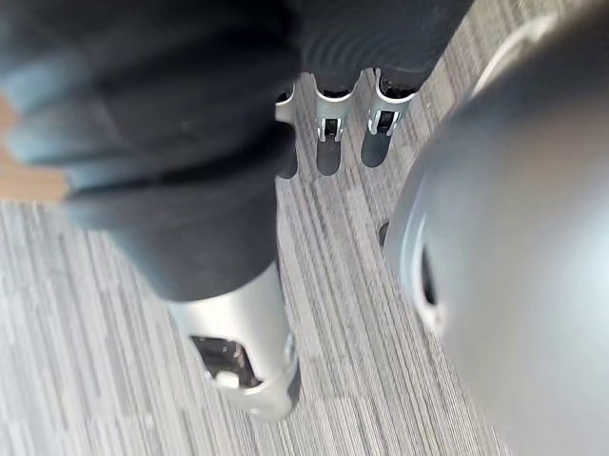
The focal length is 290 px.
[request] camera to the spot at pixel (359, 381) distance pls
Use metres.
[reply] 0.579 metres
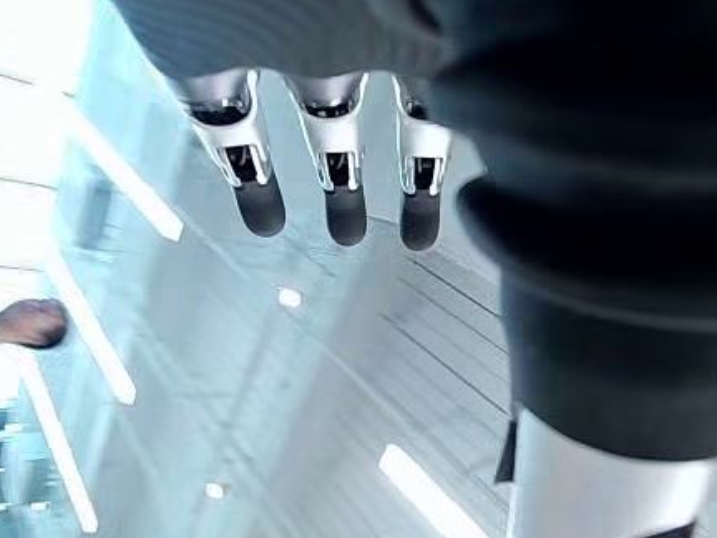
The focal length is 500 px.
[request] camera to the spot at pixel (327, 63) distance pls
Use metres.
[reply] 0.078 metres
